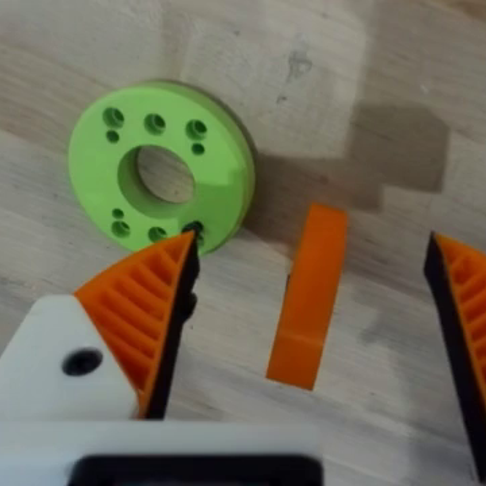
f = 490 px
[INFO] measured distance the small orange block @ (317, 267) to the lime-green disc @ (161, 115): 10 centimetres
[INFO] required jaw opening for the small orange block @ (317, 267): 2 centimetres
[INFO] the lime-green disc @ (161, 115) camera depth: 22 centimetres
